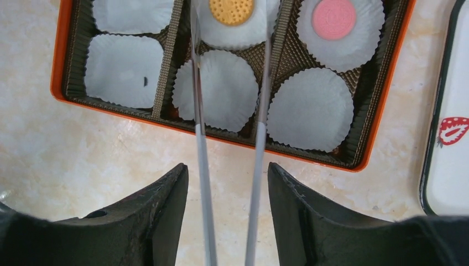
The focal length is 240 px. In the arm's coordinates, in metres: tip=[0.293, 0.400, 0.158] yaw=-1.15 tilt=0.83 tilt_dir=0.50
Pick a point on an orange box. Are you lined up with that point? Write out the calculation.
Orange box: pixel (64, 36)
Going straight down, the gripper lands at: (239, 146)
Error right in the image ≈ -0.174 m
Error up in the image ≈ 0.113 m
Image right, in the arm's axes = (cos(yaw), sin(yaw)) = (cos(-1.15), sin(-1.15)) = (0.408, -0.913)
Image up, in the arm's axes = (-sin(yaw), cos(yaw)) = (0.913, 0.408)
Move = error right * image right + error up * image up = -0.174 * (0.408, -0.913) + 0.113 * (0.913, 0.408) = (0.032, 0.205) m
Target = tip + move = (0.293, 0.400) + (0.032, 0.205) = (0.325, 0.605) m
Distance to move = sqrt(0.032^2 + 0.205^2) = 0.207 m
Lined up (within 0.02 m)? 0.207 >= 0.02, so no
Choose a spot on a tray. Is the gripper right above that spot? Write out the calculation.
Tray: pixel (366, 80)
Going straight down, the gripper lands at: (239, 146)
Error right in the image ≈ 0.132 m
Error up in the image ≈ 0.074 m
Image right, in the arm's axes = (cos(yaw), sin(yaw)) = (cos(-1.15), sin(-1.15)) = (0.408, -0.913)
Image up, in the arm's axes = (-sin(yaw), cos(yaw)) = (0.913, 0.408)
Move = error right * image right + error up * image up = 0.132 * (0.408, -0.913) + 0.074 * (0.913, 0.408) = (0.121, -0.090) m
Target = tip + move = (0.293, 0.400) + (0.121, -0.090) = (0.414, 0.310) m
Distance to move = sqrt(0.121^2 + (-0.090)^2) = 0.151 m
Lined up (within 0.02 m)? 0.151 >= 0.02, so no
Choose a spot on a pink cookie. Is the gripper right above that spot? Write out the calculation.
Pink cookie: pixel (334, 16)
Going straight down, the gripper lands at: (239, 146)
Error right in the image ≈ 0.101 m
Error up in the image ≈ 0.143 m
Image right, in the arm's axes = (cos(yaw), sin(yaw)) = (cos(-1.15), sin(-1.15)) = (0.408, -0.913)
Image up, in the arm's axes = (-sin(yaw), cos(yaw)) = (0.913, 0.408)
Move = error right * image right + error up * image up = 0.101 * (0.408, -0.913) + 0.143 * (0.913, 0.408) = (0.172, -0.034) m
Target = tip + move = (0.293, 0.400) + (0.172, -0.034) = (0.465, 0.366) m
Distance to move = sqrt(0.172^2 + (-0.034)^2) = 0.175 m
Lined up (within 0.02 m)? 0.175 >= 0.02, so no
